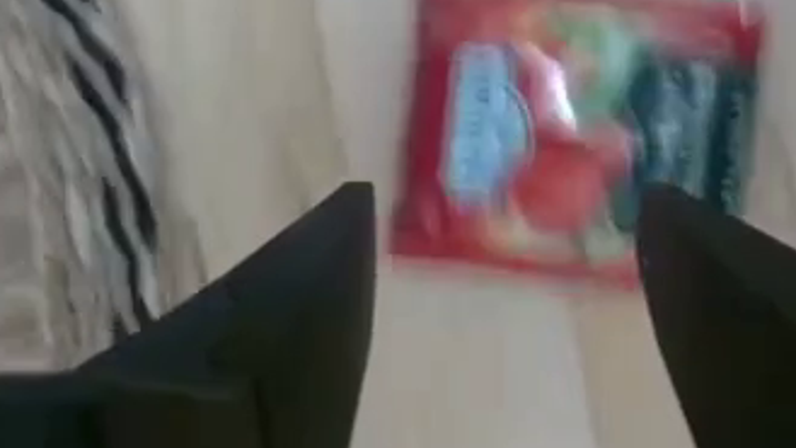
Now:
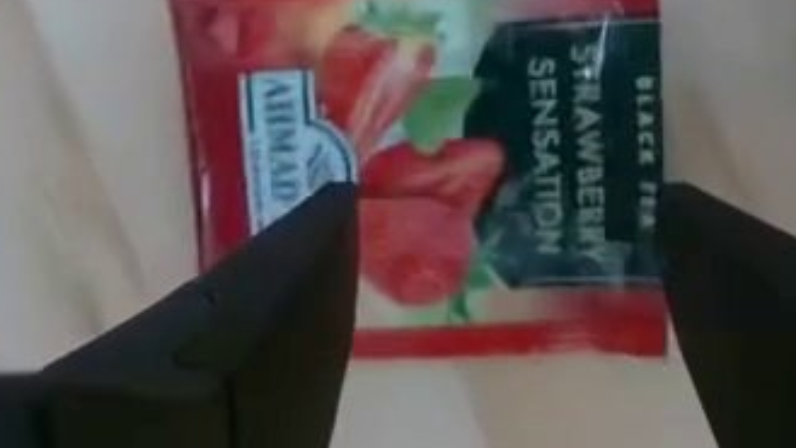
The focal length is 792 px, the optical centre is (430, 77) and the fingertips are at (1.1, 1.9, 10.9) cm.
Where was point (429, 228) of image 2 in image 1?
[572, 179]
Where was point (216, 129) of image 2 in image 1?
[433, 81]
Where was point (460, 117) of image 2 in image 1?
[608, 102]
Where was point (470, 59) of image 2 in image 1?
[623, 63]
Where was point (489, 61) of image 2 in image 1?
[636, 67]
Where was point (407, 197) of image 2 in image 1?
[560, 153]
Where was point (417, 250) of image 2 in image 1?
[560, 195]
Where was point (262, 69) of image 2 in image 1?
[475, 44]
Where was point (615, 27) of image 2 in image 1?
[732, 57]
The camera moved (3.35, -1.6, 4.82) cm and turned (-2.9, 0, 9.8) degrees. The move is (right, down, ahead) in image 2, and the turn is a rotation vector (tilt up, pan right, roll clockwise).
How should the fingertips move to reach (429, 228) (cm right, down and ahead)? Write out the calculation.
In image 1: (572, 179)
Lens distortion: small
Without the rotation = (572, 179) rotated by (2.9, 0, -9.8) degrees = (583, 113)
Parallax in x = 583 − 429 = 154 px
Pixels from centre = 583 − 430 = 153 px
Depth = (focal length × move right − pixels from centre × move ahead) / parallax = (792 × 3.35 − 153 × 4.82) / 154 = (2653.2 − 737.46) / 154 = 1915.74 / 154 = 12.4 cm
Right of the camera = (x − centre x) × depth / focal length = (429 − 430) × 12.4 / 792 = 0.0 cm
Down from the camera = (y − centre y) × depth / focal length = (228 − 77) × 12.4 / 792 = 2.4 cm
From the fingertips = (right, down, depth) − fingertips = (0.0, 2.4, 12.4) − (1.1, 1.9, 10.9) = (-1.1, 0.5, 1.5) cm
Between the fingers? maybe
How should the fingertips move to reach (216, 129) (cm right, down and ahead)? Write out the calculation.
In image 1: (433, 81)
Lens distortion: small
Without the rotation = (433, 81) rotated by (2.9, 0, -9.8) degrees = (430, 41)
Parallax in x = 430 − 216 = 214 px
Pixels from centre = 430 − 430 = 0 px
Depth = (focal length × move right − pixels from centre × move ahead) / parallax = (792 × 3.35 − 0 × 4.82) / 214 = (2653.2 − 0) / 214 = 2653.2 / 214 = 12.4 cm
Right of the camera = (x − centre x) × depth / focal length = (216 − 430) × 12.4 / 792 = -3.4 cm
Down from the camera = (y − centre y) × depth / focal length = (129 − 77) × 12.4 / 792 = 0.8 cm
From the fingertips = (right, down, depth) − fingertips = (-3.4, 0.8, 12.4) − (1.1, 1.9, 10.9) = (-4.5, -1.1, 1.5) cm
Between the fingers? no
